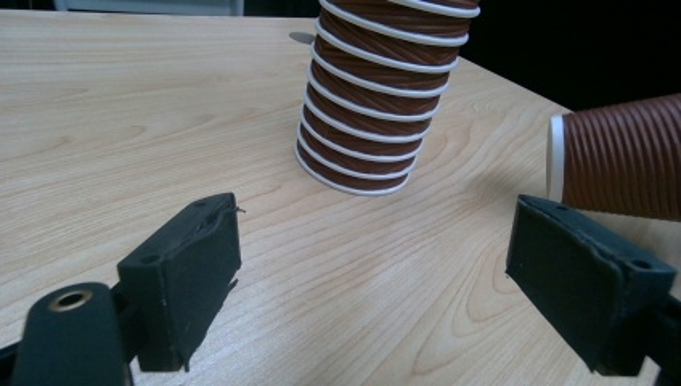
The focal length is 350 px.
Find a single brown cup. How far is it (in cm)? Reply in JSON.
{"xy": [617, 161], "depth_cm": 19.6}
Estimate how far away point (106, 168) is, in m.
0.20
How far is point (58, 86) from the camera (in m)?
0.25
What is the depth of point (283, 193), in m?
0.22
